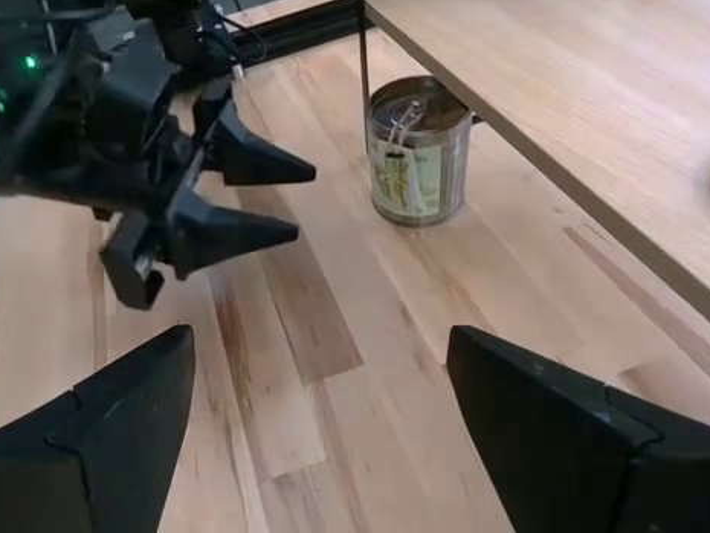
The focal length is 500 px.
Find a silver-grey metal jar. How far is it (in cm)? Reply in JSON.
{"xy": [419, 122], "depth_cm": 35.0}
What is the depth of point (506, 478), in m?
0.085
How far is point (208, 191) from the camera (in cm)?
49.1
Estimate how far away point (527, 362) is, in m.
0.085
